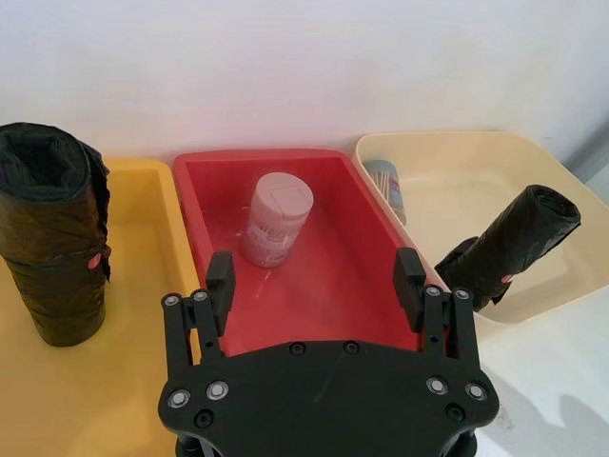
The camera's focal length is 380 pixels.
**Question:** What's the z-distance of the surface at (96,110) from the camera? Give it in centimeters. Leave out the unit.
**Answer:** 27.1

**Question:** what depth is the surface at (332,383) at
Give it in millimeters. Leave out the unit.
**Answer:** 106

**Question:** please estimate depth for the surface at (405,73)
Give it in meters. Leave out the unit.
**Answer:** 0.392

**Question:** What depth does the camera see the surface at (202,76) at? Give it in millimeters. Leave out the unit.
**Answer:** 284

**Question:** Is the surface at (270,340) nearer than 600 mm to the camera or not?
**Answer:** yes

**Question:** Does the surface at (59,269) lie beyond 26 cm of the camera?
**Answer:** no

